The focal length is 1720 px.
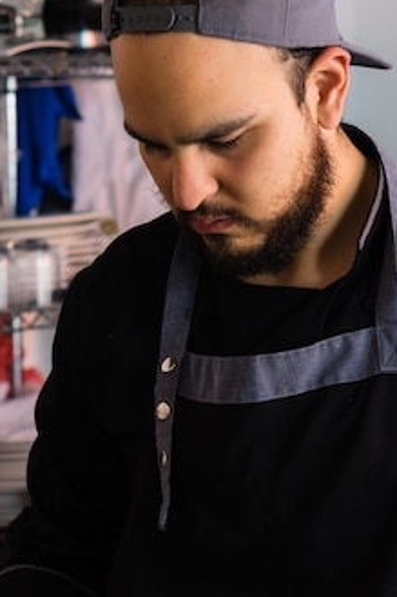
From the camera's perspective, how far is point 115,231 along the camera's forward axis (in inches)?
143

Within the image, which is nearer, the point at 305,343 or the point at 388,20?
the point at 305,343

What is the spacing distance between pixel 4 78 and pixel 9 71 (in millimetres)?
259

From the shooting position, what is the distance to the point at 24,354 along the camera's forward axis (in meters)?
3.69

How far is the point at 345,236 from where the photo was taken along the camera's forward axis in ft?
5.04

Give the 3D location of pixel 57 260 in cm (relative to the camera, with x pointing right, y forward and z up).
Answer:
(-27, 331, 7)

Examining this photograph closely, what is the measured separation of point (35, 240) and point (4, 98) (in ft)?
1.37

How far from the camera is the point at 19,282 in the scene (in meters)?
3.24

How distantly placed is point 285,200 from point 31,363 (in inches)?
91.6

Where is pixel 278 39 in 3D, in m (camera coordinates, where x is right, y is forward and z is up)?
(0.07, 1.41, 0.21)

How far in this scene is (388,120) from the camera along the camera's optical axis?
14.5 feet

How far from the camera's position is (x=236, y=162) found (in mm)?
1412

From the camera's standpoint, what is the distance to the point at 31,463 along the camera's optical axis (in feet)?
5.53

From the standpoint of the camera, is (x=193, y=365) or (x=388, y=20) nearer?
(x=193, y=365)

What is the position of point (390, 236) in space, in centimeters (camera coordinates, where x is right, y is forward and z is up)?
(17, 148, 5)

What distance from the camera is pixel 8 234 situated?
333cm

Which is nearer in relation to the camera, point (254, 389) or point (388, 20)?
point (254, 389)

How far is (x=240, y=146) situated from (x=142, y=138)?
0.08m

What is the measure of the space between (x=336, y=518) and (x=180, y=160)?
33 cm

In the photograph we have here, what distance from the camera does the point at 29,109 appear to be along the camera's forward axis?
3.59 metres

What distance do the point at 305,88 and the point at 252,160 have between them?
9 centimetres
